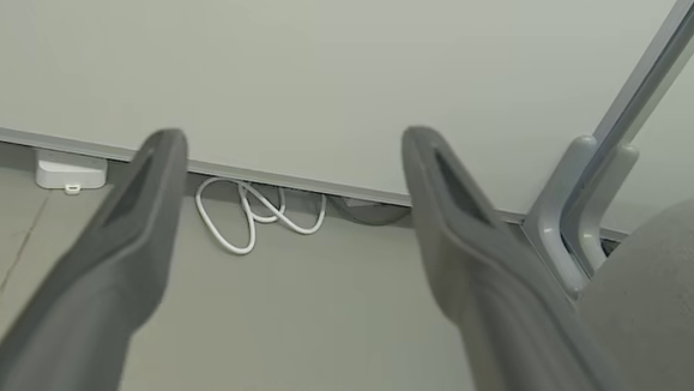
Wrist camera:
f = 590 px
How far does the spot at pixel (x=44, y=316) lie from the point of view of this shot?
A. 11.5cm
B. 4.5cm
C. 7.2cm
C
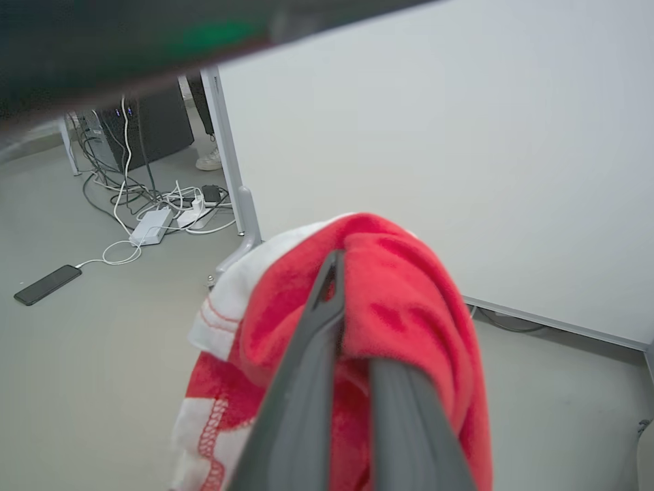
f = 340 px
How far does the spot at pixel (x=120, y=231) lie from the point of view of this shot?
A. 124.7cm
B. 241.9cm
A
